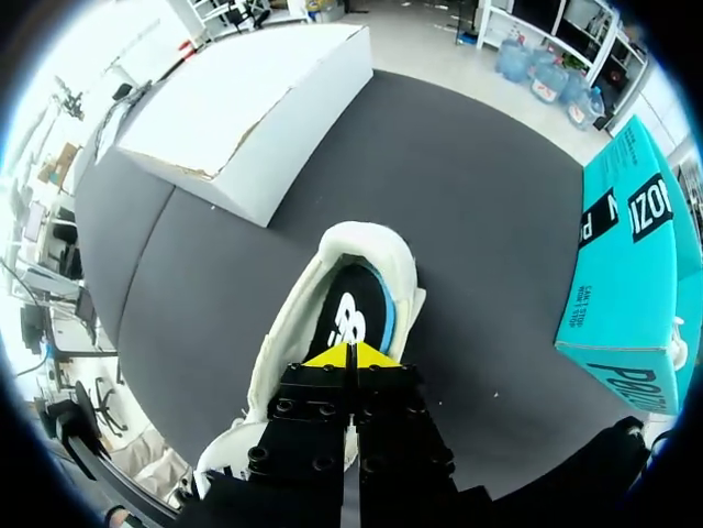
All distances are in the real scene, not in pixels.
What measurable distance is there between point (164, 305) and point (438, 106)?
1.538 ft

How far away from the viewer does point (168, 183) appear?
0.291m

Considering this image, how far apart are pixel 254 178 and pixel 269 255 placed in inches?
3.22

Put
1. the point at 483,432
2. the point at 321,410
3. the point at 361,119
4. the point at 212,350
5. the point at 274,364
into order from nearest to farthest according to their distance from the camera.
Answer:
1. the point at 321,410
2. the point at 274,364
3. the point at 483,432
4. the point at 212,350
5. the point at 361,119

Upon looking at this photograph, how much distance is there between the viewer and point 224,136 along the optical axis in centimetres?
15.6

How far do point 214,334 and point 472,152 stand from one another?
0.369 meters

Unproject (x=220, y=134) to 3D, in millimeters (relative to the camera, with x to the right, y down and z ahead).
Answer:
(-117, -109, 158)

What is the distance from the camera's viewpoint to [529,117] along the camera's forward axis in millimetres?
238

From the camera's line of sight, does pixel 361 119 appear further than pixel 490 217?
Yes

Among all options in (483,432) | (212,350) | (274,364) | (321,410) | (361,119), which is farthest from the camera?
(361,119)

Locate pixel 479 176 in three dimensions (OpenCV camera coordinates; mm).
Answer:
(142, -94, 225)

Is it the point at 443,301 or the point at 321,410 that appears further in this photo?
the point at 443,301

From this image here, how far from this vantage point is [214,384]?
0.207 meters

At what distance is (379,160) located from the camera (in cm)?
24.2

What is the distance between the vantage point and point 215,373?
0.210m

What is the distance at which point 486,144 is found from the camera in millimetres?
233

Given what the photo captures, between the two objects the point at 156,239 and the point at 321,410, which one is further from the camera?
the point at 156,239

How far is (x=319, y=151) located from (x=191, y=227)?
198mm

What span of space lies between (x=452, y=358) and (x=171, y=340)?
0.336 meters

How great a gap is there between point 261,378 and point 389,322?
0.074 meters

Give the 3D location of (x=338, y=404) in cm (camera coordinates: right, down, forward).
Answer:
(-0.5, 4.9, 6.8)

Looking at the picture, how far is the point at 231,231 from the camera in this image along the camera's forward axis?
0.246 m

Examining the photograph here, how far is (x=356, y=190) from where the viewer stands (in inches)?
9.32
